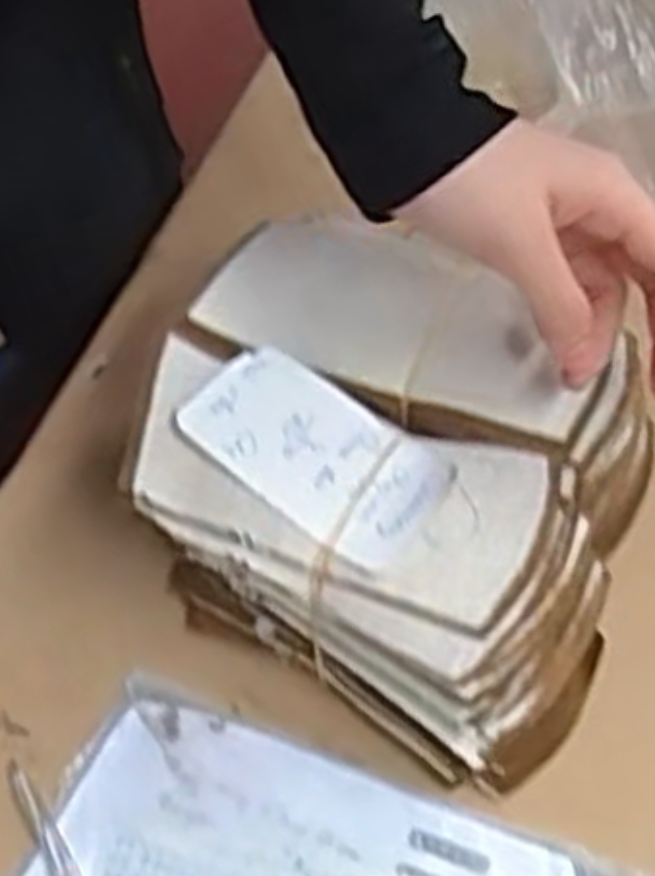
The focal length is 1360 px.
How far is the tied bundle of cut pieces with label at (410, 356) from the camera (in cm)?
53.9
